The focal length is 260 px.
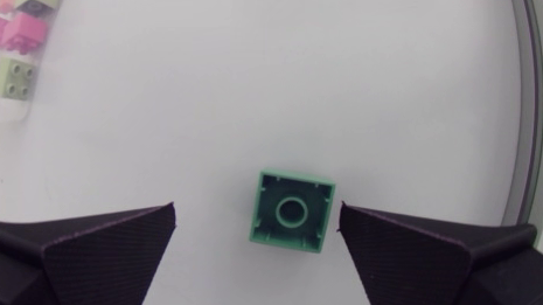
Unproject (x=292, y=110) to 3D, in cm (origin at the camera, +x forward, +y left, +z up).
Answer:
(12.9, -1.0, 2.1)

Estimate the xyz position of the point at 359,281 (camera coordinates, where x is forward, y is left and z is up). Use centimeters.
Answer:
(12.8, -4.9, -7.1)

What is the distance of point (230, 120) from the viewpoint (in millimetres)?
132

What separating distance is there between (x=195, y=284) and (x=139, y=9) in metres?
0.173

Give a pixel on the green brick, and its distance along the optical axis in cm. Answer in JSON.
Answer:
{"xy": [292, 212], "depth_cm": 11.1}

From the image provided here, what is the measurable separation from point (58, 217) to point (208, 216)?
127 millimetres

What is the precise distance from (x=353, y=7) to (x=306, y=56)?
41 mm

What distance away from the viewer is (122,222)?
6.6cm

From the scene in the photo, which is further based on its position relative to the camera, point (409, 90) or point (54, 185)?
point (54, 185)

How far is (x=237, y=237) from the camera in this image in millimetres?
134

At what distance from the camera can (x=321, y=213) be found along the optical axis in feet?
0.362

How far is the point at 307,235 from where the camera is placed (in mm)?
112

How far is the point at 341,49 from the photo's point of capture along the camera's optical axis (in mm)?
126

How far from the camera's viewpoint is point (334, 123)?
0.127 meters

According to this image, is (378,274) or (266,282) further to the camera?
(266,282)

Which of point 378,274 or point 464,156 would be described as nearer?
point 378,274

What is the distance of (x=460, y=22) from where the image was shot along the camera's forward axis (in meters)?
0.117

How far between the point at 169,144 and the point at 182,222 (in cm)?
4.4
